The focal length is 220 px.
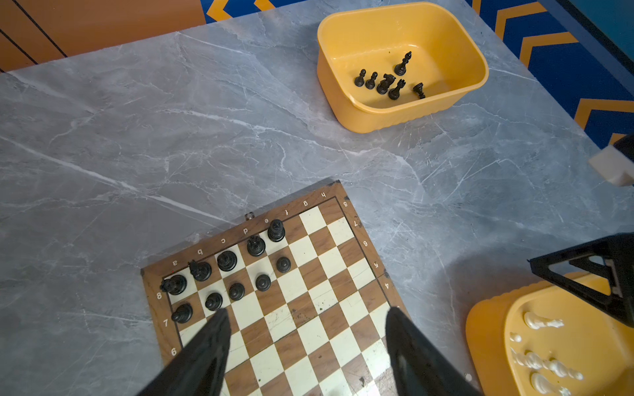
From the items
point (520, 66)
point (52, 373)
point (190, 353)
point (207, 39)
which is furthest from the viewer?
point (520, 66)

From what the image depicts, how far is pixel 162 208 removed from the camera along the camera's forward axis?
0.861ft

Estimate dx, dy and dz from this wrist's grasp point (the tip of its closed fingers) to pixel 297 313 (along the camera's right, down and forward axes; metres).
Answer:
(-0.012, 0.067, 0.141)

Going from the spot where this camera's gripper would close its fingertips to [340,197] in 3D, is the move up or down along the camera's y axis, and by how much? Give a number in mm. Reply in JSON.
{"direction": "up", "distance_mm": 46}

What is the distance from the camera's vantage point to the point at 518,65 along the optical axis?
449mm

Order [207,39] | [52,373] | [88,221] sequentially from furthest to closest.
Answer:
[207,39] > [88,221] > [52,373]

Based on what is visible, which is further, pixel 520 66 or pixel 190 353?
pixel 520 66

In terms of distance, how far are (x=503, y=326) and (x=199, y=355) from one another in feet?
0.906

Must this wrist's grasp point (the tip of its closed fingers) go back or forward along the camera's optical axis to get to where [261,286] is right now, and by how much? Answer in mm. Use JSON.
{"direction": "forward", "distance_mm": 127}

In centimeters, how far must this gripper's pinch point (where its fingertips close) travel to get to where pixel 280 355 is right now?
16.4

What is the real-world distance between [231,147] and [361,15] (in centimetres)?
26.3

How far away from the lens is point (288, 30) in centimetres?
38.3

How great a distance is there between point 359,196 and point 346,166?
1.73 inches

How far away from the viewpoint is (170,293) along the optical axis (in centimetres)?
21.5

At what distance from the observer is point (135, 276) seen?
238mm

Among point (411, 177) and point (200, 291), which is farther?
point (411, 177)

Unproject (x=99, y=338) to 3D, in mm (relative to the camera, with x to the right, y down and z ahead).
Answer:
(-205, 133, 217)

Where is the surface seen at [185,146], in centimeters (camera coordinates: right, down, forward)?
(-16.2, -5.8, 29.1)

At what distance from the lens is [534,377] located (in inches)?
10.19

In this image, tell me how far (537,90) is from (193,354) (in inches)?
25.53

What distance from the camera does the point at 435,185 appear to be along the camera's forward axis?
0.329 metres

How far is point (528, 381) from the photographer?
26.0 centimetres

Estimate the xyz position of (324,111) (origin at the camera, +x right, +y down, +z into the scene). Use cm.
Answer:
(2.4, -11.8, 34.1)

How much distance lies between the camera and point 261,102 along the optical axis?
32.9cm

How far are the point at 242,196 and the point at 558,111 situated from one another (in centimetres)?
59.6

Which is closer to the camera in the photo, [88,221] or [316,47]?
[88,221]

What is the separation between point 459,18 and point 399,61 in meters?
0.217
